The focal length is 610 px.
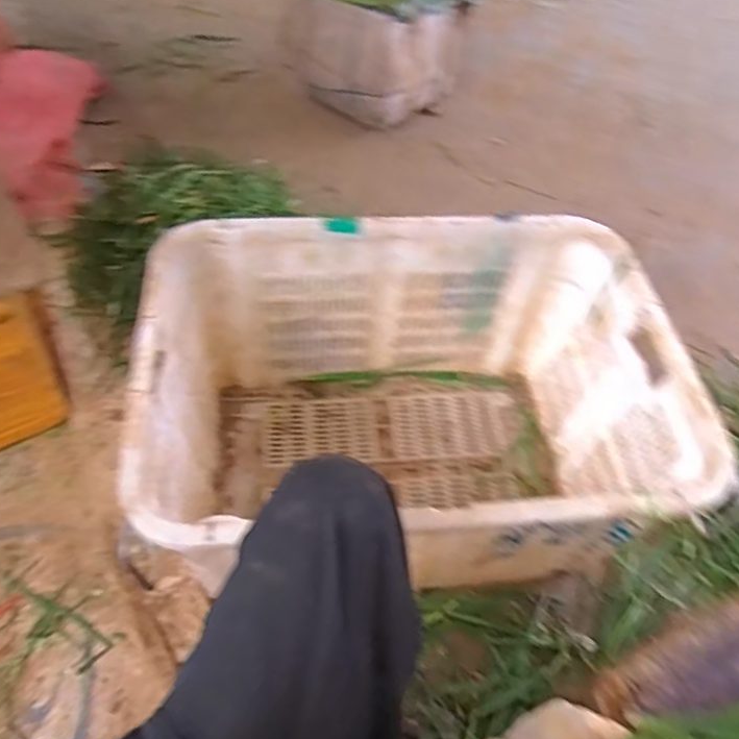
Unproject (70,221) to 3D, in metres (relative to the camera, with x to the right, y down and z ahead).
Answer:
(-0.625, -0.310, 1.274)

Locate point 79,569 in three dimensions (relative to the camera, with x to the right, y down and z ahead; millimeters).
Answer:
(-424, 292, 902)

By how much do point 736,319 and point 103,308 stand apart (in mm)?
1284

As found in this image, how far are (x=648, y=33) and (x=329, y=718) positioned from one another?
2319mm

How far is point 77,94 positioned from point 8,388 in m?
0.84

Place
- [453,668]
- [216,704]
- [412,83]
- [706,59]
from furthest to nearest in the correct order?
1. [706,59]
2. [412,83]
3. [453,668]
4. [216,704]

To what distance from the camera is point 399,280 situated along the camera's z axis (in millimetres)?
947

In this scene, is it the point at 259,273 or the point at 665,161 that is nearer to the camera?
the point at 259,273

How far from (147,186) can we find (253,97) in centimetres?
53.9

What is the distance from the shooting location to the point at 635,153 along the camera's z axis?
1.59m

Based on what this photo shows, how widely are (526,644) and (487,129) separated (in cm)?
125.3

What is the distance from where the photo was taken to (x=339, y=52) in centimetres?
150.6

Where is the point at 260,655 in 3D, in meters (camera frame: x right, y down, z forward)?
(-0.080, 0.208, 0.452)

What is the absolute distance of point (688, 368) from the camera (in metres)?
0.77

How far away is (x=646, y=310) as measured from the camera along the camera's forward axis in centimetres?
83.8

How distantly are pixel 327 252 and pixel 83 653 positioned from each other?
649mm

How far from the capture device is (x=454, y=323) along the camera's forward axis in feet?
3.49

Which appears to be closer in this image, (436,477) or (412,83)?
(436,477)

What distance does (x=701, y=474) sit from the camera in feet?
2.33

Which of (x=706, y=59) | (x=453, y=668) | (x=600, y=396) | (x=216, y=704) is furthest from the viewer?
(x=706, y=59)

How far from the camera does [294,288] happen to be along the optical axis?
3.119 ft

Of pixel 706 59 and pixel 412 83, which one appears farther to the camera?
pixel 706 59

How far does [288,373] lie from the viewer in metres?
1.10
